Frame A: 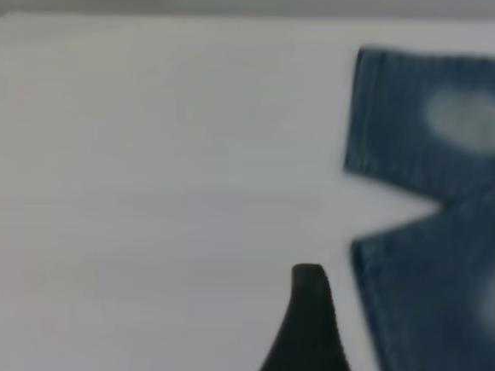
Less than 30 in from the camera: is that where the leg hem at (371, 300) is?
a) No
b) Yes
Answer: b) Yes
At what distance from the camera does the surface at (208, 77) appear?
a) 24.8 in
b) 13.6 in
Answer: a) 24.8 in
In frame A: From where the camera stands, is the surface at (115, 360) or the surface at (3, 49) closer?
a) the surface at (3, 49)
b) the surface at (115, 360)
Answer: b) the surface at (115, 360)
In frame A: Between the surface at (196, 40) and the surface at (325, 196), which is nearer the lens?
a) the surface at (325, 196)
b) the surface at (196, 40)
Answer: a) the surface at (325, 196)
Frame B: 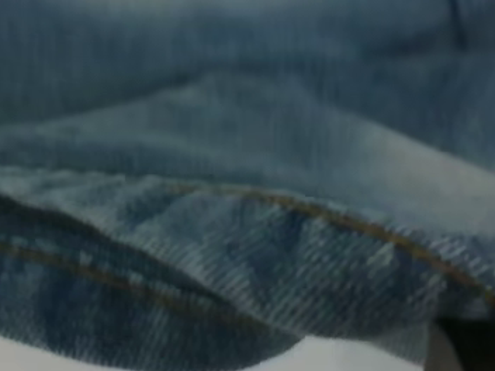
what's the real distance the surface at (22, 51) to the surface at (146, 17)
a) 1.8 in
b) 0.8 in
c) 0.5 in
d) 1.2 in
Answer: a) 1.8 in
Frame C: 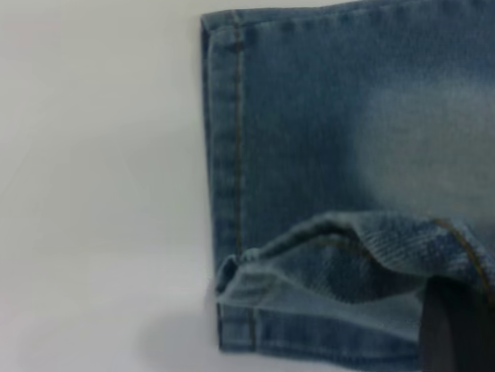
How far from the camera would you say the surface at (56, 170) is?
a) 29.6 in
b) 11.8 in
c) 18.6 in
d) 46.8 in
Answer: b) 11.8 in
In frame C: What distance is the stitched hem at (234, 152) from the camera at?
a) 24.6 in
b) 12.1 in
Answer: b) 12.1 in
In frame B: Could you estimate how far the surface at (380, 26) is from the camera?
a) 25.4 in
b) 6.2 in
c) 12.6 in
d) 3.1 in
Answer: c) 12.6 in
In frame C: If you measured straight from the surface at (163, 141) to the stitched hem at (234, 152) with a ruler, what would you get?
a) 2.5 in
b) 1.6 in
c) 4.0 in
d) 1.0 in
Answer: b) 1.6 in
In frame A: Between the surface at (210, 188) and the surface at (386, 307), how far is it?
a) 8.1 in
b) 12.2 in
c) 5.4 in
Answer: a) 8.1 in
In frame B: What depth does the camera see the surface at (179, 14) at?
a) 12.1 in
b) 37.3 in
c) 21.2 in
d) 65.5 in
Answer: a) 12.1 in
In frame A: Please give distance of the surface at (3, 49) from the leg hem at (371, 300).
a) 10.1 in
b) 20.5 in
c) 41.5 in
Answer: b) 20.5 in
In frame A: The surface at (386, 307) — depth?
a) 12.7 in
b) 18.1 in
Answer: b) 18.1 in
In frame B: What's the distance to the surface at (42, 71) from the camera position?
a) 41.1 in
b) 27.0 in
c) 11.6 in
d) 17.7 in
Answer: c) 11.6 in
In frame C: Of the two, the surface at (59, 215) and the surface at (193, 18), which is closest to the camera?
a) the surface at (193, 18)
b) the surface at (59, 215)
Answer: b) the surface at (59, 215)
